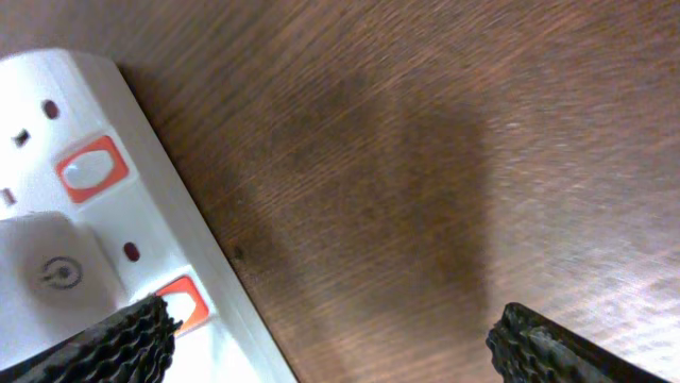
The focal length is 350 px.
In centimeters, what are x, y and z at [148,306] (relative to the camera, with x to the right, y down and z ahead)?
(-4.7, 2.9, 8.5)

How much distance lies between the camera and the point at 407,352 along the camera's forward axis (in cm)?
11.5

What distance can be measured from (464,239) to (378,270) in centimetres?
2.9

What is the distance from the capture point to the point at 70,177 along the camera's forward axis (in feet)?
0.366

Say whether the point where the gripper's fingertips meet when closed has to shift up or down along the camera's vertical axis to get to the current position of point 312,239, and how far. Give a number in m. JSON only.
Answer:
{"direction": "up", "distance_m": 0.018}

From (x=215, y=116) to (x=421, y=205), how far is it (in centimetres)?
7.8

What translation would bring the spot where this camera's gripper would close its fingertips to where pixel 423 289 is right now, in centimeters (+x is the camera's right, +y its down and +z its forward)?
(2.8, -0.3, 1.6)

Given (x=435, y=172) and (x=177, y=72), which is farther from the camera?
(x=177, y=72)

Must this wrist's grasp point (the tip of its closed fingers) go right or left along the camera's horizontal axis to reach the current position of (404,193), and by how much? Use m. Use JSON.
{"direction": "right", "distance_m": 0.021}

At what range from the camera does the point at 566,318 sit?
0.325 feet

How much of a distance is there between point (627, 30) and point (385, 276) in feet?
0.307

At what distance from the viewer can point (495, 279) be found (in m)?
0.104

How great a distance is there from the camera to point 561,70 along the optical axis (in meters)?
0.092

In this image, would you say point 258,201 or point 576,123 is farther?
point 258,201

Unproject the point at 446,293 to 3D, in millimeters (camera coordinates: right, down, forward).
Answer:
(35, 32, 108)

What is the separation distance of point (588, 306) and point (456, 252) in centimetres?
3.8

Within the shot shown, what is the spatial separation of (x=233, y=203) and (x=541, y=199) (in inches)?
3.94

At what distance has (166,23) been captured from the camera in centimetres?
12.6

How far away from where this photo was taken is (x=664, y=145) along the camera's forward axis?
88mm

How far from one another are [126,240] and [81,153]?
3.2 cm

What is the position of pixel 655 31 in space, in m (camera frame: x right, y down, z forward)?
(0.079, -0.039, 0.085)

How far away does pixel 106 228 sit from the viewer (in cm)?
11.1

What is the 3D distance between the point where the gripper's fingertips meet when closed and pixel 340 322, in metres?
0.029

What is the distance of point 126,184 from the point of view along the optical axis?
0.366ft
